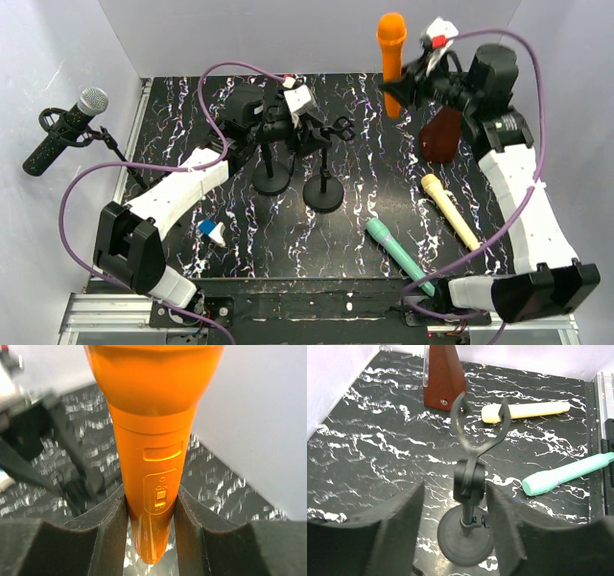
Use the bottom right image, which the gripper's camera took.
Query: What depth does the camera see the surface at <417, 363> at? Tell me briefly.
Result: 25.1 inches or so.
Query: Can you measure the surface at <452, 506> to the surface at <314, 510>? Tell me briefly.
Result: approx 11.9 inches
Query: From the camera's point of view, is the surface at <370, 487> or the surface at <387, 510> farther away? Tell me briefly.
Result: The surface at <370, 487> is further away.
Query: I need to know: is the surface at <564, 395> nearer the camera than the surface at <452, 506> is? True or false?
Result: false
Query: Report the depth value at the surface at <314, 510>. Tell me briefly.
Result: Roughly 15.9 inches from the viewpoint.
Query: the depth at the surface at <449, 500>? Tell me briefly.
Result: Approximately 16.0 inches.
